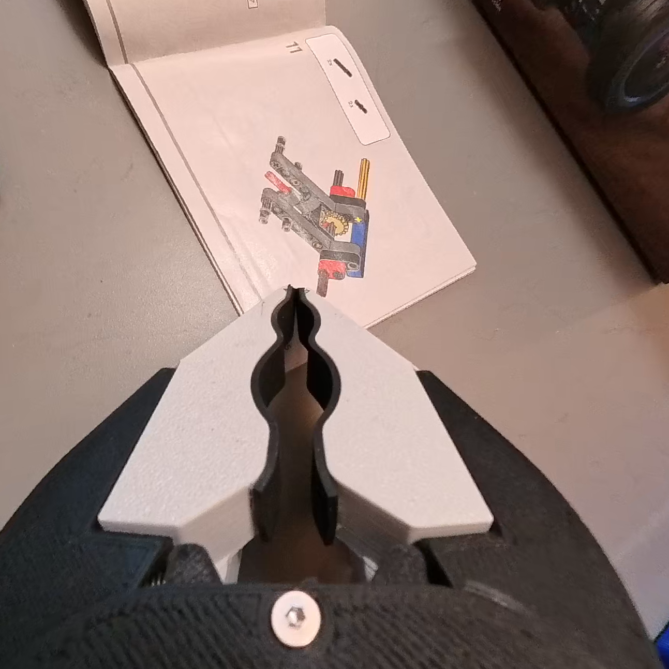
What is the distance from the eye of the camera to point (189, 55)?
0.164m

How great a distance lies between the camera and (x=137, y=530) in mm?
61

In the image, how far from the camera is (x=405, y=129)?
0.647ft

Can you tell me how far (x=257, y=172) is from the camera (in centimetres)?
16.3

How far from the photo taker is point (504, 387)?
0.587 feet

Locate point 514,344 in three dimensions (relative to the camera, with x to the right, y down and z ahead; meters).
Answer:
(0.075, 0.004, 0.187)

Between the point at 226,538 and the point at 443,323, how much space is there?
0.426ft

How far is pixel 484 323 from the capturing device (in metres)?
0.184

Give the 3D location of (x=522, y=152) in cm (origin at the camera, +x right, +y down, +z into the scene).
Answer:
(9.3, -9.3, 22.0)

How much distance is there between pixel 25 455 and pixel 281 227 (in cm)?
11.4

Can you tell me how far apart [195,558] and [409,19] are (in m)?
0.258

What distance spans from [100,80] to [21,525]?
0.162m

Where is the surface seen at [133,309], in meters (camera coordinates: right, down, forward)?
(-0.068, -0.009, 0.134)

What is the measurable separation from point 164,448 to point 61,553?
21 millimetres

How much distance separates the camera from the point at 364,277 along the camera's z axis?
169mm

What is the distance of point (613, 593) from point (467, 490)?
0.021 metres

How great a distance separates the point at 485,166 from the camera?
20.8 cm

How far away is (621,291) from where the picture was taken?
0.217 metres
